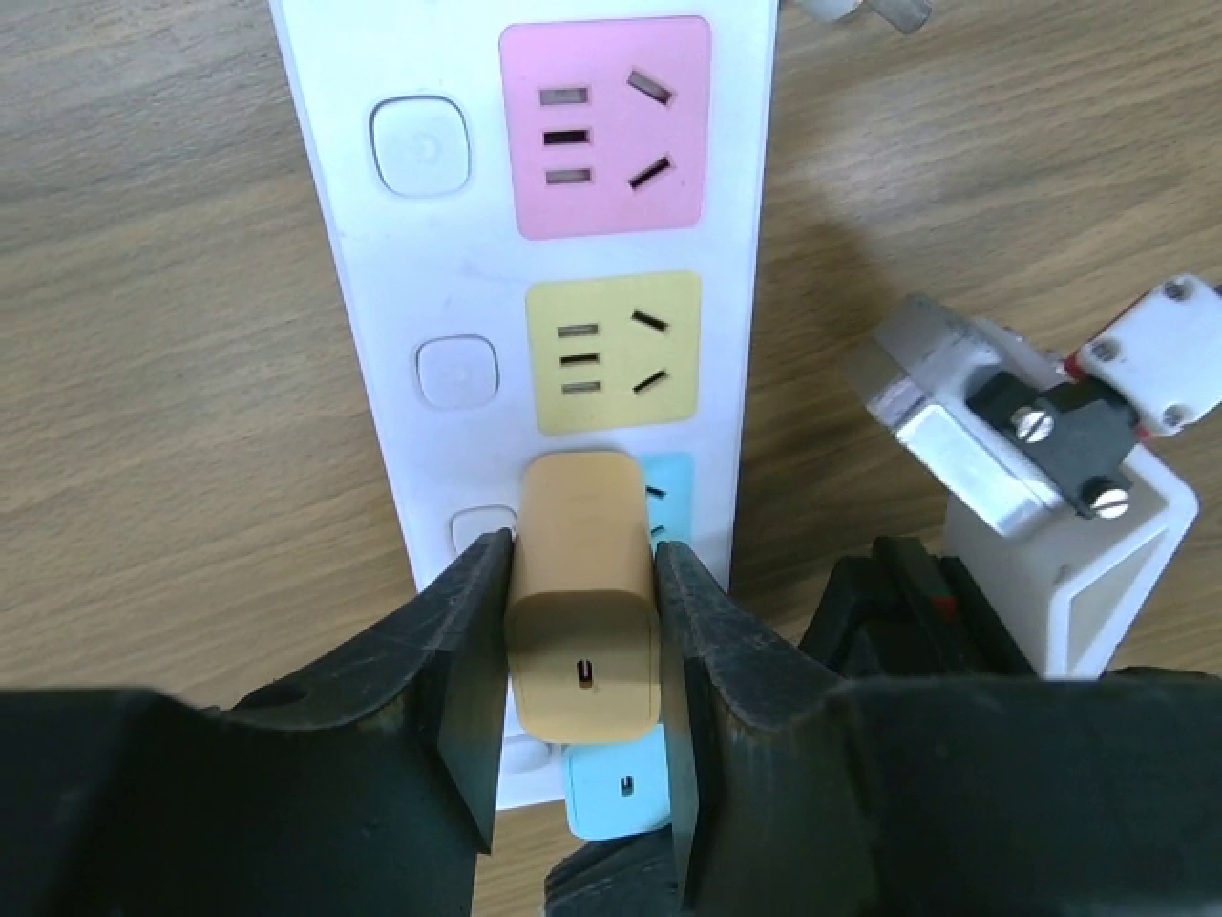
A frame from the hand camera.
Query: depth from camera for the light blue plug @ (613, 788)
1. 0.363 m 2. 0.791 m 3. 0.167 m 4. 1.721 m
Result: 3. 0.167 m
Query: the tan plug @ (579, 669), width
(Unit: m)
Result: 0.025 m
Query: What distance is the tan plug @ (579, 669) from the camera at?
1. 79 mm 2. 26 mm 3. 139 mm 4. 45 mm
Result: 3. 139 mm
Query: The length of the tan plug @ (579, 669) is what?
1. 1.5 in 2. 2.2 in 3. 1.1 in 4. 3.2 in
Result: 2. 2.2 in
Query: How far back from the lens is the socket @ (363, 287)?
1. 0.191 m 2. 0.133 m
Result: 2. 0.133 m
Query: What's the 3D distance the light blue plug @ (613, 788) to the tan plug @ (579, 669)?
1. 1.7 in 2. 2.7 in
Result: 1. 1.7 in
